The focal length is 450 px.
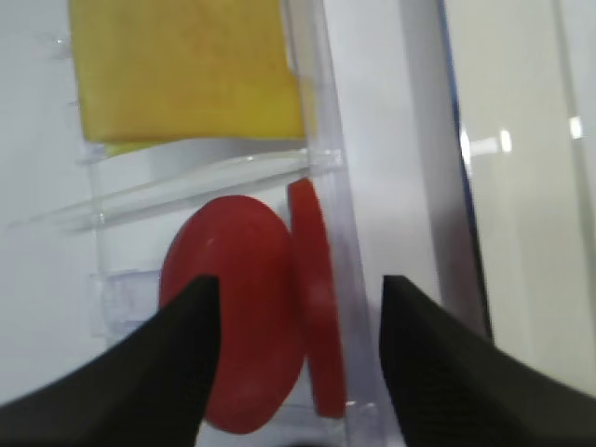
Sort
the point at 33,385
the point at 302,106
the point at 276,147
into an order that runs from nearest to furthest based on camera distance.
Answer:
the point at 302,106
the point at 276,147
the point at 33,385

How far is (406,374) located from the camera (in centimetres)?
9.8

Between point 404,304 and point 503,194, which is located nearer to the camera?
point 404,304

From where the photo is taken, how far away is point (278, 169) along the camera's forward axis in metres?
0.219

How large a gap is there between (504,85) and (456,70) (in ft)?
0.059

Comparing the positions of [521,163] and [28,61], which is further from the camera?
[28,61]

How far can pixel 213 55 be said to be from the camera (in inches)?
6.77

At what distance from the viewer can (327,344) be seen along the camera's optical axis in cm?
13.4

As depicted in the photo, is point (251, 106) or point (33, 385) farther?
point (33, 385)

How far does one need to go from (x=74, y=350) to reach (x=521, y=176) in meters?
0.297

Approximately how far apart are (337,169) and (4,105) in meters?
0.291

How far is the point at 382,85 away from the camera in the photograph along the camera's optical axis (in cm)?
19.0

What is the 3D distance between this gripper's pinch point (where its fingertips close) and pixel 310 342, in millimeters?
20

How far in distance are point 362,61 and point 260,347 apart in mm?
123

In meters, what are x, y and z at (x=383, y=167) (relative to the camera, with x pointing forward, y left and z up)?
(0.191, -0.035, 0.015)

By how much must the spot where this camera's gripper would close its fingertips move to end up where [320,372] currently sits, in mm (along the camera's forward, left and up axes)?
(17, -5, -23)

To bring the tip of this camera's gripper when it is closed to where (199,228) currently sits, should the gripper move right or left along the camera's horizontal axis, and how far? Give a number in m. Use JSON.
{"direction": "left", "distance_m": 0.035}

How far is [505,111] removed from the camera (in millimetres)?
163

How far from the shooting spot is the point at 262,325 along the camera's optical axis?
0.171 meters

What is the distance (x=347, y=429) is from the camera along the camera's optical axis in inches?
8.06

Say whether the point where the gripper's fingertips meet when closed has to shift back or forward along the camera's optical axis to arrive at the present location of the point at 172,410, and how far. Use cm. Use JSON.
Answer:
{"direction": "back", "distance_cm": 3.9}

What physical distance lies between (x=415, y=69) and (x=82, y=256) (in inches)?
9.54

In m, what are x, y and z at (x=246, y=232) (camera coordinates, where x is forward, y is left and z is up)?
(0.175, 0.020, -0.012)

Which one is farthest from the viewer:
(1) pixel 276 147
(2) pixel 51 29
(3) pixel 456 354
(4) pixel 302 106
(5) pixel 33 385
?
(5) pixel 33 385

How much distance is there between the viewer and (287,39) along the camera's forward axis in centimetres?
18.6

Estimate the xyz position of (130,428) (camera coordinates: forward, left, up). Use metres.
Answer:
(0.061, 0.022, -0.030)

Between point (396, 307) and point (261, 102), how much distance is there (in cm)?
10.6
